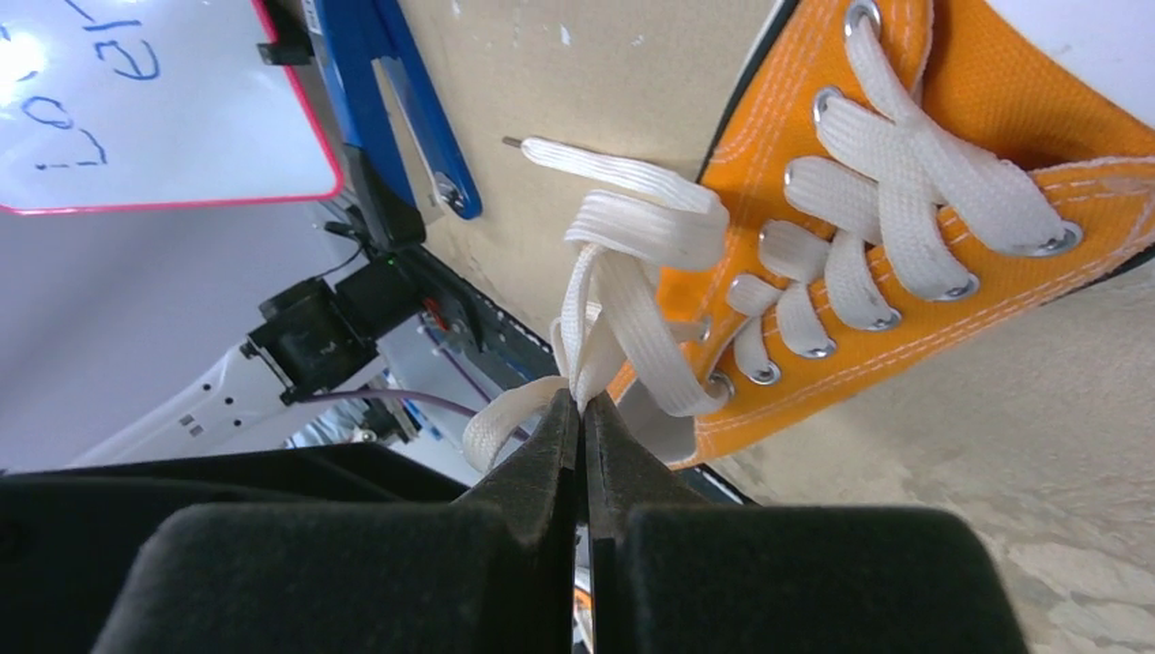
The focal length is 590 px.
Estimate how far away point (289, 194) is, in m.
0.49
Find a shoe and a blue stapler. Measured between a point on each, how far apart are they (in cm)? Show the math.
Shoe: at (920, 194), depth ≈ 10.1 cm
Blue stapler: at (358, 30), depth ≈ 28.5 cm
Gap across the image ≈ 20.9 cm
Depth gap = 28.5 − 10.1 = 18.4 cm
Total distance = √(gap across the image² + depth gap²) = √(20.9² + 18.4²) = 27.8 cm
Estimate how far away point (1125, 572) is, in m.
0.18
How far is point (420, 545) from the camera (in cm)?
3.3
